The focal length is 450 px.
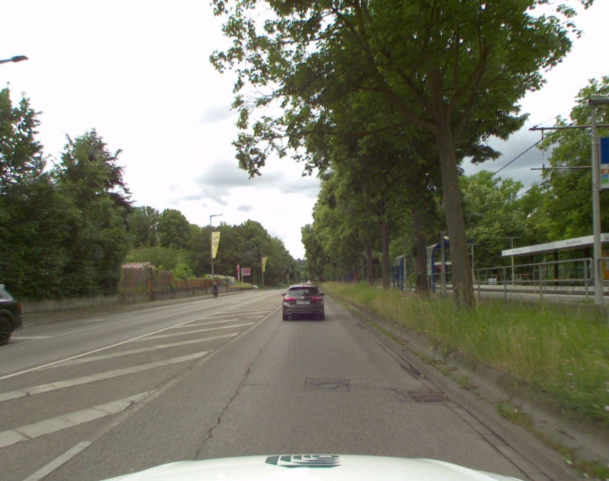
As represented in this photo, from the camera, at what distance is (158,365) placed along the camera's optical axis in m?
7.97

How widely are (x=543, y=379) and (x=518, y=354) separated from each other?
0.77 meters

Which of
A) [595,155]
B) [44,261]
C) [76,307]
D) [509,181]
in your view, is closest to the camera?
[595,155]

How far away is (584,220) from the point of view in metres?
33.1

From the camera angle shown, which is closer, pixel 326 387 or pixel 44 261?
pixel 326 387

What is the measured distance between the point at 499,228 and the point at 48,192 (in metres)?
45.8

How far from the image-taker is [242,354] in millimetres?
9215

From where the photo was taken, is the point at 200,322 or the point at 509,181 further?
the point at 509,181

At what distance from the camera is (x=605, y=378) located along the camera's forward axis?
3.62 m

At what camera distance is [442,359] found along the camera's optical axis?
25.0 feet

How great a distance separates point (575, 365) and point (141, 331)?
13374 millimetres

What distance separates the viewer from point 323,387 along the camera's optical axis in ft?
21.4

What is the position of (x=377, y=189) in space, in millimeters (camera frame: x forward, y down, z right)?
(23495, -2467, 3691)

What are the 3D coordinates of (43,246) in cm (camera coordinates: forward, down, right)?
(2256, 36, -1323)

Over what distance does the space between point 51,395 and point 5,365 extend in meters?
3.24

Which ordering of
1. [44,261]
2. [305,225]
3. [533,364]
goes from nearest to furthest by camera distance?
[533,364]
[44,261]
[305,225]

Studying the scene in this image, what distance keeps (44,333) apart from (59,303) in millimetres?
11185

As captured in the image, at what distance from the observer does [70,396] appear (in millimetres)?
5770

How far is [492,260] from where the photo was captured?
5302cm

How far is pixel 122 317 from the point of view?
21.3m

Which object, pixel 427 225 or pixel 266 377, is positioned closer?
pixel 266 377

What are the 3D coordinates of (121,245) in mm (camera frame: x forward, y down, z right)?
(29909, 395, -12271)

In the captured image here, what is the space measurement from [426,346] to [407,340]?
1556 millimetres
